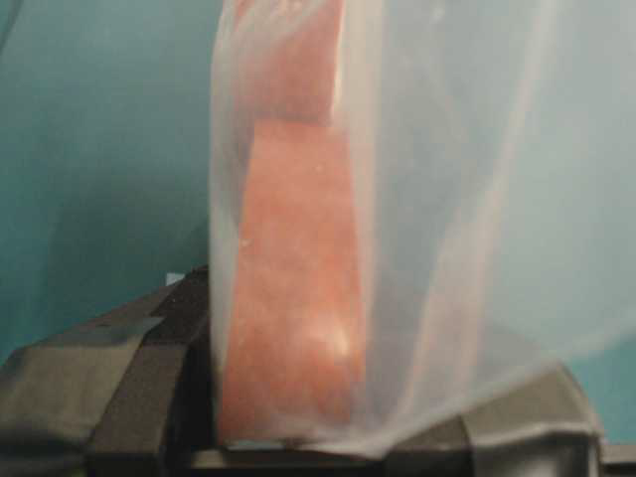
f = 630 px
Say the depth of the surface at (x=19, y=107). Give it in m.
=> Around 0.198 m
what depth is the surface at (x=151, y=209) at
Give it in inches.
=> Around 7.2 in
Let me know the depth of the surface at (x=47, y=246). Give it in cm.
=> Around 17.6 cm
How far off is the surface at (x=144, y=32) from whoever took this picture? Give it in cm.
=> Around 21.7 cm
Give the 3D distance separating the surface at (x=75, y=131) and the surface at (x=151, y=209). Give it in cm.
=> Around 3.8 cm
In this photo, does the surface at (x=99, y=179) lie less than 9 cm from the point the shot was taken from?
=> Nope
